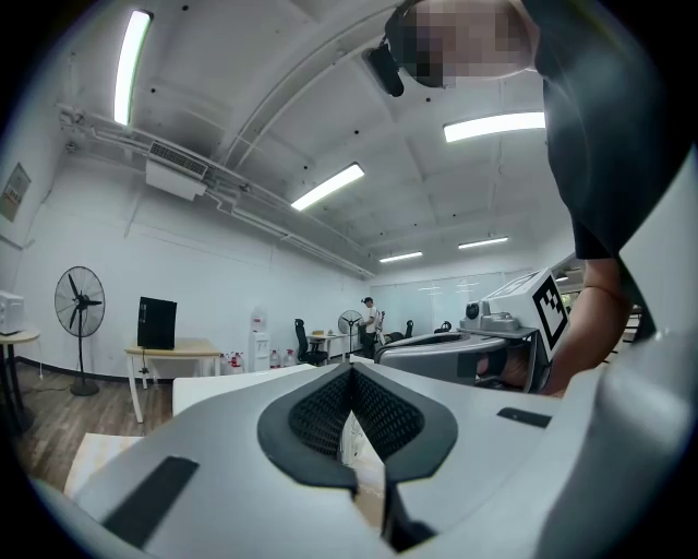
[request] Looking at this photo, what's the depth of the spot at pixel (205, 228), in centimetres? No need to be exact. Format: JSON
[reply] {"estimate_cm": 219}
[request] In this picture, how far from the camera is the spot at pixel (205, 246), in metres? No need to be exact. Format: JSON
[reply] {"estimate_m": 2.20}
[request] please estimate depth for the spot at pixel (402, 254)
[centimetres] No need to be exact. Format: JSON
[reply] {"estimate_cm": 451}
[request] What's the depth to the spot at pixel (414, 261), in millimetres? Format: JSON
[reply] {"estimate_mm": 5362}
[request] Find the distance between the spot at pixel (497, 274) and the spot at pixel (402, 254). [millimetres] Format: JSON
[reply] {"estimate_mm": 2853}
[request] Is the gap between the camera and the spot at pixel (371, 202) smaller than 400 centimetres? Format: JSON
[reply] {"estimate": true}
